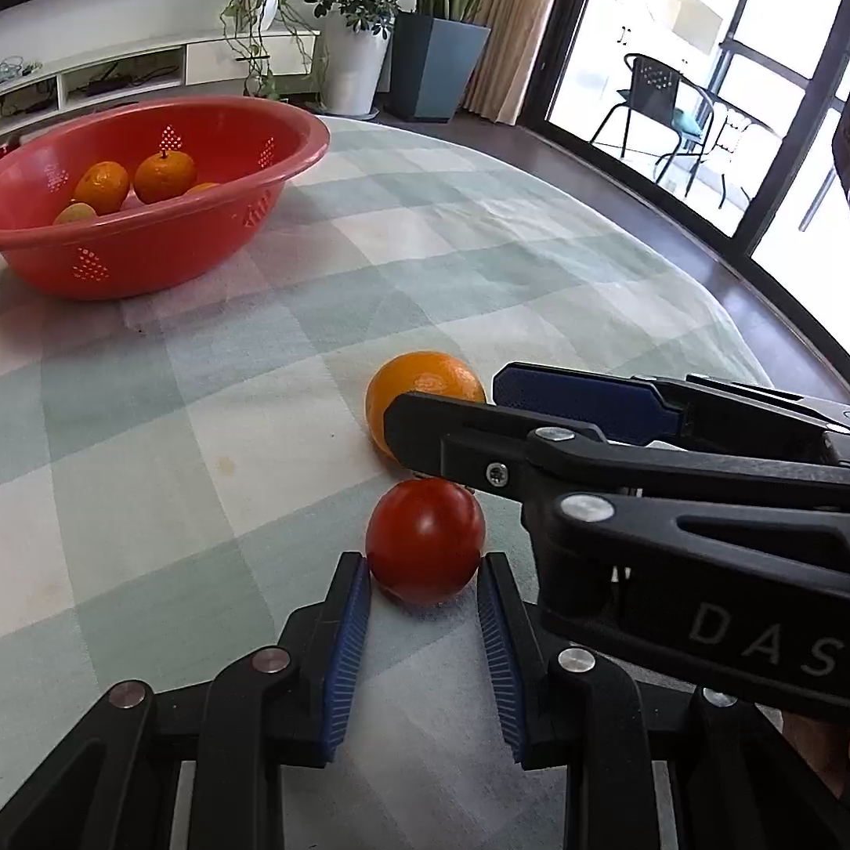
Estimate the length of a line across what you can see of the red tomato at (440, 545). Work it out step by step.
Real span ≈ 2.9 cm
Edge pixels: (370, 522), (479, 558)
Apparent span = sqrt((479 - 370)^2 + (558 - 522)^2) = 115 px
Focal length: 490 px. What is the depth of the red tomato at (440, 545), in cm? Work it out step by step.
Distance = focal length * real span / apparent span = 490 * 2.9 / 115 = 12.4 cm
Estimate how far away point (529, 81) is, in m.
2.032
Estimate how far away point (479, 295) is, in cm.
22.4
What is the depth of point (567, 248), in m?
0.283
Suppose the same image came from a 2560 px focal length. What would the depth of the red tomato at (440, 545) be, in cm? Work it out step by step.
Distance = focal length * real span / apparent span = 2560 * 2.9 / 115 = 64.6 cm
